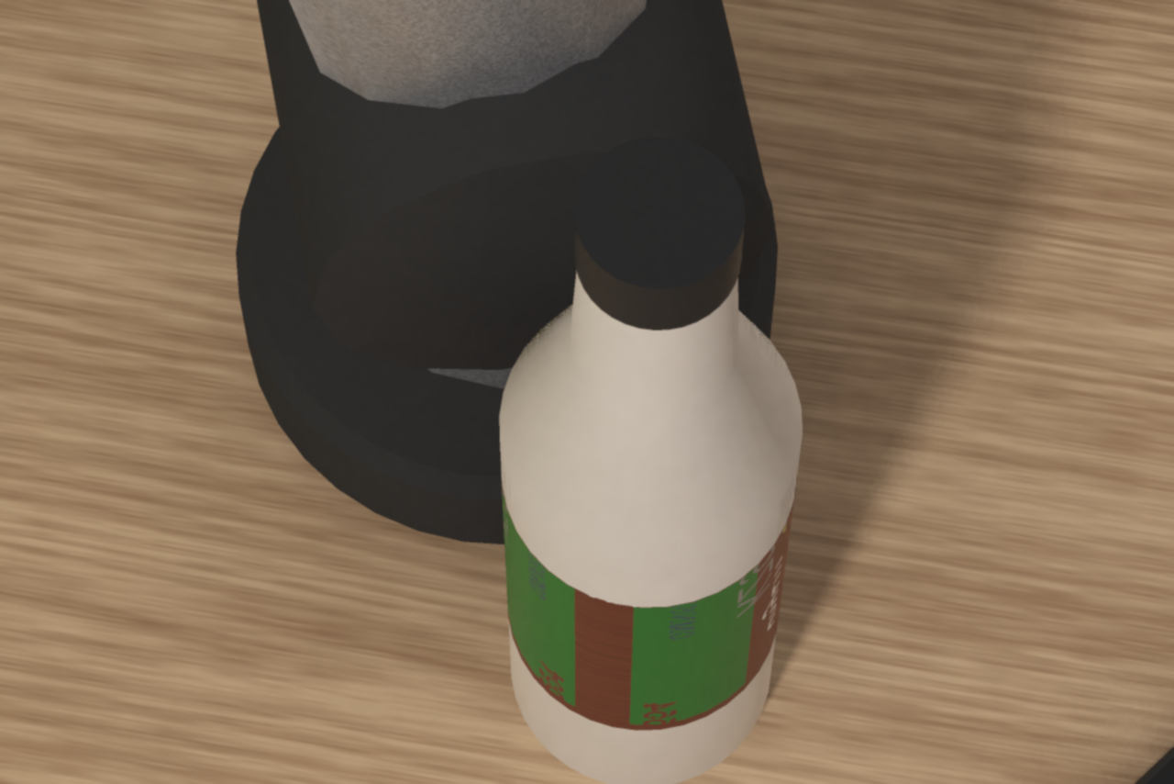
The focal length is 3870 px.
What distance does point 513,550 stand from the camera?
79.5cm

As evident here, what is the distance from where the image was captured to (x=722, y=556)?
0.757 meters

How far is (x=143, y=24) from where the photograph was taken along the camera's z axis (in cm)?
95.9

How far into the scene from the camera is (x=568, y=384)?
0.730 meters

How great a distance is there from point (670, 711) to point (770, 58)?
0.197 meters

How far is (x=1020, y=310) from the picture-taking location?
0.927 m

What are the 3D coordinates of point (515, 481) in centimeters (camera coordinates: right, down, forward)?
(-1.4, 1.8, 75.8)

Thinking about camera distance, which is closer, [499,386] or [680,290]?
[680,290]

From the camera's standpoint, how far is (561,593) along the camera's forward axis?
78.2cm

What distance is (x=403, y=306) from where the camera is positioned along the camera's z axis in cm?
79.5

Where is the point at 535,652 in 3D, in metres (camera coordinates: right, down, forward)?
(-0.011, 0.056, 0.830)

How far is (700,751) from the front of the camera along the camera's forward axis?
2.835 ft

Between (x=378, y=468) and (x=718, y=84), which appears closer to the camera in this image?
(x=718, y=84)

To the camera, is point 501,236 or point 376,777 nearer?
point 501,236

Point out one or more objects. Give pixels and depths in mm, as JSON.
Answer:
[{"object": "bottle", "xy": [648, 481], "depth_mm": 735}]

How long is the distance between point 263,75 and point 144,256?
0.056m

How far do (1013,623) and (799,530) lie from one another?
5.4cm

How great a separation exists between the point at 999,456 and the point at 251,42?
0.211 meters
